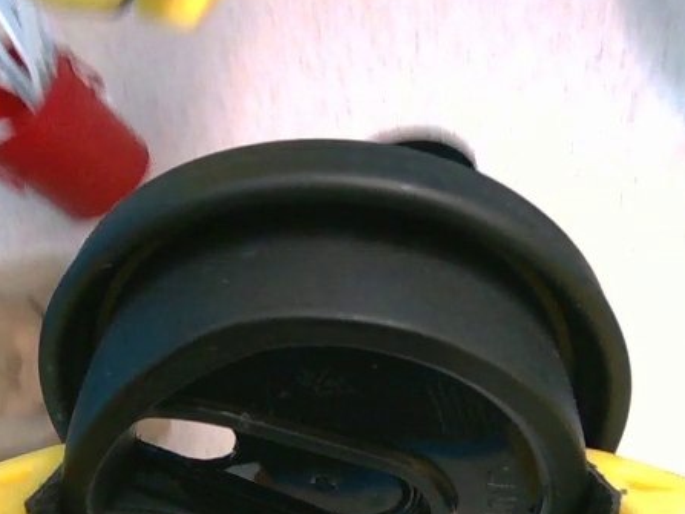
(1) At what distance from the camera does the point at column 391, row 263 appear?
A. 1.7 in
B. 2.7 in
Solution: B.
(2) At what distance from the camera does the point at column 302, row 163 appear?
A. 2.8 in
B. 4.6 in
C. 1.7 in
Solution: A.
(3) At what distance from the camera does the point at column 621, row 494 appear?
A. 2.9 in
B. 1.8 in
C. 1.1 in
Solution: A.
(4) At what distance from the camera does the point at column 144, row 125 appear?
A. 45.5 in
B. 30.4 in
C. 20.3 in
Solution: C.
(5) At what distance from the camera does the point at column 259, row 226 appear?
A. 2.8 in
B. 1.4 in
Solution: A.
(6) At what distance from the camera does the point at column 98, row 290 appear?
A. 1.8 in
B. 3.1 in
C. 1.1 in
D. 0.6 in
Solution: B.
(7) Tell me how far into the scene the point at column 621, row 477 sits, measured from the camera.
A. 6.8 in
B. 3.1 in
C. 4.6 in
D. 9.9 in
Solution: B.
(8) Using depth, how far is the point at column 621, row 494 from the point at column 259, row 226?
A. 2.2 in
B. 3.9 in
Solution: A.
